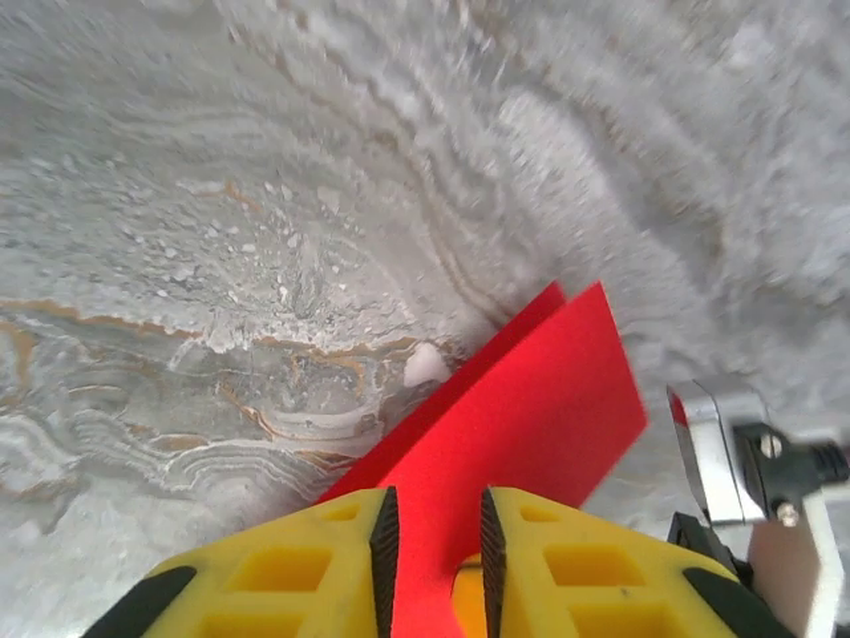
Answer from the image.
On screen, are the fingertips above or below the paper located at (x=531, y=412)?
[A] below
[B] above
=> A
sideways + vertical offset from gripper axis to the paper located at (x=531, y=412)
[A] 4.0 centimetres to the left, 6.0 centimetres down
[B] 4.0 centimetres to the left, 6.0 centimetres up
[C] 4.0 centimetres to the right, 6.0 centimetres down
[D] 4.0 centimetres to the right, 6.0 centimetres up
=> C
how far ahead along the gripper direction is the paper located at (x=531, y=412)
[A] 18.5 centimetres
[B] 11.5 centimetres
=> B
